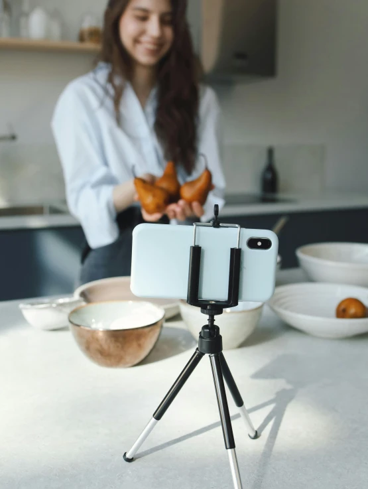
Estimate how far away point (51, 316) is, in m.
0.943
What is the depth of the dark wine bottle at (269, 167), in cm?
332.2
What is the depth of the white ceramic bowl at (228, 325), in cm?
86.1
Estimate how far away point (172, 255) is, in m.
0.513
